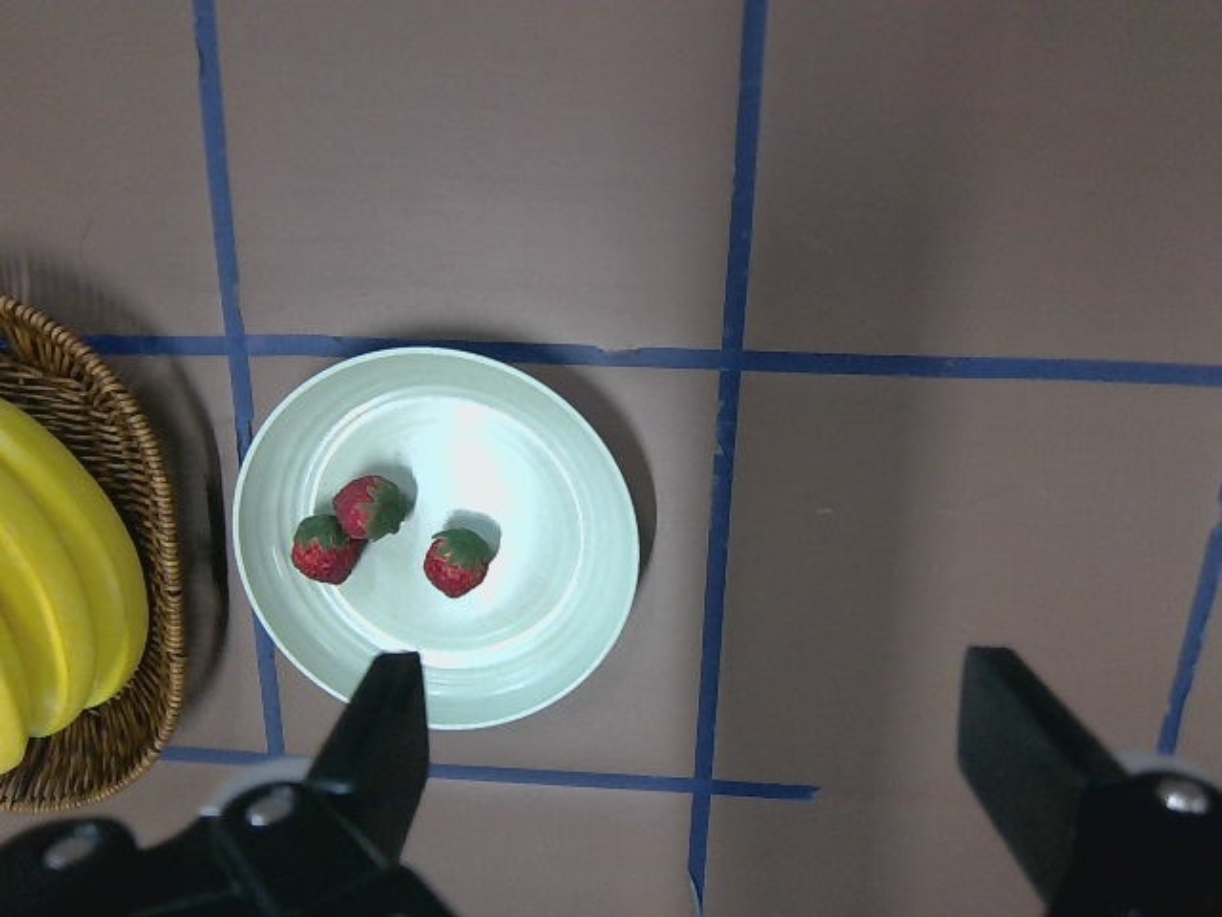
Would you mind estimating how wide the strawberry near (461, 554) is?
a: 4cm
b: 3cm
b: 3cm

